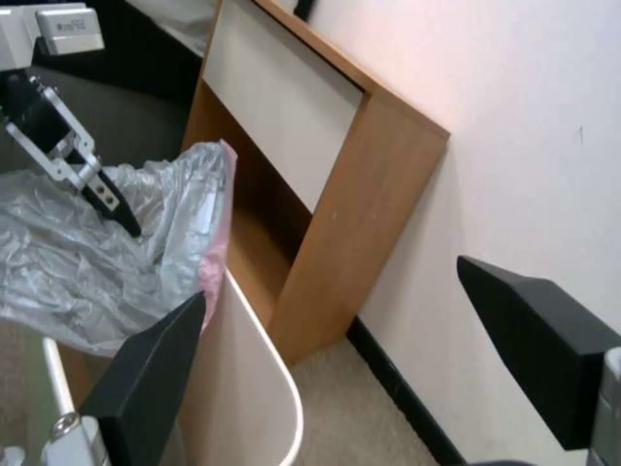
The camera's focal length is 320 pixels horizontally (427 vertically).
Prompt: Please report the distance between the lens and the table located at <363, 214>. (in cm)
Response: The camera is 55 centimetres from the table located at <363, 214>.

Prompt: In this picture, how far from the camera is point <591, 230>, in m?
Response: Point <591, 230> sits about 0.50 metres away.

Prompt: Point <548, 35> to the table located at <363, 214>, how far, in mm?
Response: My estimate is 395 millimetres.

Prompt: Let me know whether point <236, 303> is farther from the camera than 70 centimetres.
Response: no

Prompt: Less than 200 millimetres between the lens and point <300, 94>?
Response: no

